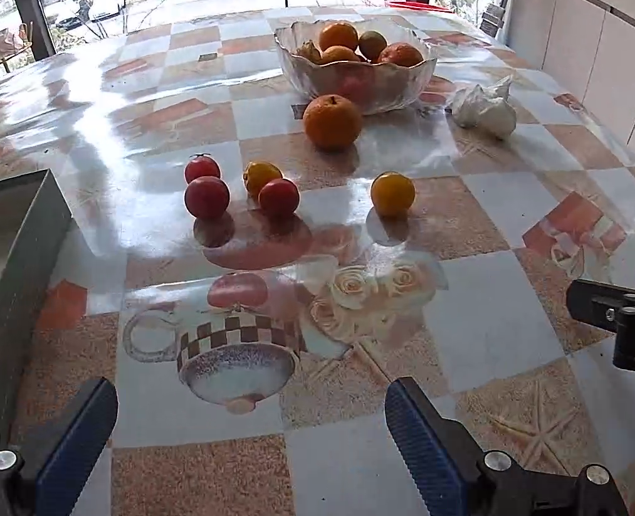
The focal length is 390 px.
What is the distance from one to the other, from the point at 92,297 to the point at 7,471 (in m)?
0.121

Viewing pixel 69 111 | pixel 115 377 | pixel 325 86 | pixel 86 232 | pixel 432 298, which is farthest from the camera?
pixel 69 111

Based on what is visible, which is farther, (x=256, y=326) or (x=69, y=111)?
(x=69, y=111)

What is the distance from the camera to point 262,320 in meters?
0.157

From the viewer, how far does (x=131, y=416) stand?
0.412ft

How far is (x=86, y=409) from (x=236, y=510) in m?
0.063

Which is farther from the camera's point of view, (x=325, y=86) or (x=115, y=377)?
(x=325, y=86)

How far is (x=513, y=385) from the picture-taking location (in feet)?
0.461

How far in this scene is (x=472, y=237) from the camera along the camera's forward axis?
194mm

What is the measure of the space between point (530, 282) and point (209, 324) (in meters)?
0.157

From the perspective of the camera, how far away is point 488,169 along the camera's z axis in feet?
0.777

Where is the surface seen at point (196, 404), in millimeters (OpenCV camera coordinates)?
(-44, 55, 132)

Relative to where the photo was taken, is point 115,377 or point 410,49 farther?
point 410,49

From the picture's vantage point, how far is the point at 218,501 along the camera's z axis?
108 mm

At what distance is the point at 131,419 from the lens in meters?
0.125

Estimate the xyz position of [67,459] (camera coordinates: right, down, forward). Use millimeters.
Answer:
(-53, 45, 63)

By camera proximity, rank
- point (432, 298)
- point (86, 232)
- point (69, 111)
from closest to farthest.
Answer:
point (432, 298)
point (86, 232)
point (69, 111)

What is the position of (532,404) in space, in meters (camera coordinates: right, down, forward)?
(0.092, 0.058, 0.135)

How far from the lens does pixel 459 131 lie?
0.267 metres

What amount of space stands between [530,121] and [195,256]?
0.300 metres

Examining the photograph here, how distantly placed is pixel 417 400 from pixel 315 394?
0.162ft

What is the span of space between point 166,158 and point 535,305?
9.17 inches

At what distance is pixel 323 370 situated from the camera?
144mm
